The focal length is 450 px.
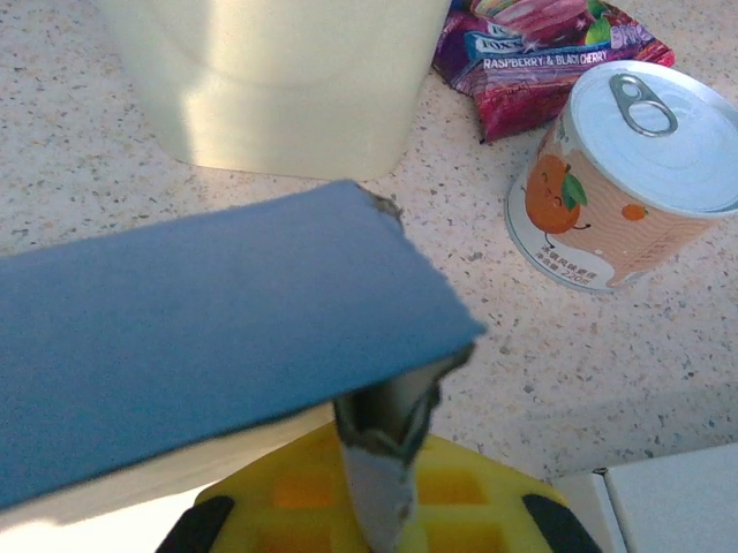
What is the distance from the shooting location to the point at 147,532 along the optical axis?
139 mm

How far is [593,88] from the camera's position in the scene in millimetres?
171

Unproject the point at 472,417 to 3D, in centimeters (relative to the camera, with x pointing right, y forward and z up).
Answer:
(3.8, 16.9, -5.1)

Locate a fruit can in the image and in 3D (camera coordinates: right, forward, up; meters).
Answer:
(629, 184), at (0.087, 0.151, 0.032)

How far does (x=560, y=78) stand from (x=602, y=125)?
3.16 inches

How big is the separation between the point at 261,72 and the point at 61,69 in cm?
13.7

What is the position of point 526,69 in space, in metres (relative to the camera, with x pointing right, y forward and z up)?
(0.078, 0.224, 0.106)

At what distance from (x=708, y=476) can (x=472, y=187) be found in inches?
5.74

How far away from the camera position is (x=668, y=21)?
1.037ft

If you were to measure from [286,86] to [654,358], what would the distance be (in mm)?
185

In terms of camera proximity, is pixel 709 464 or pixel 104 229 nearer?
pixel 709 464

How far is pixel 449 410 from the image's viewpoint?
0.169 meters

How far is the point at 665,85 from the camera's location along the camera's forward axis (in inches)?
6.92

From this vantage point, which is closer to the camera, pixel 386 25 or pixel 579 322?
pixel 386 25

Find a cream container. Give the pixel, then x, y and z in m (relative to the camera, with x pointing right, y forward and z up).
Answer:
[277, 81], at (-0.033, 0.159, 0.071)

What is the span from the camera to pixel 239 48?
148 millimetres

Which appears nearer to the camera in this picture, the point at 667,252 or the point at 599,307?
the point at 667,252

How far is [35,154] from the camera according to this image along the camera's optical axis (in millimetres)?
197

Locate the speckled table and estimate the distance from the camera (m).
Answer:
[554,380], 0.180 m

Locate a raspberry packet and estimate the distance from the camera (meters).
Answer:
(542, 52), 0.228 meters

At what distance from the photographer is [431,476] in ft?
0.232
